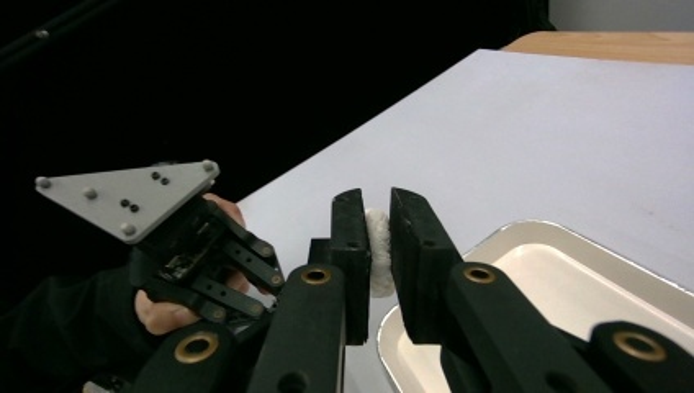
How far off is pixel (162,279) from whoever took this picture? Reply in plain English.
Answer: Depth: 20.0 cm.
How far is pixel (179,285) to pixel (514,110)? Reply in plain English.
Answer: That's roughly 37.6 cm.
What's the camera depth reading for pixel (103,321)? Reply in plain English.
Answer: 27.0 cm from the camera.
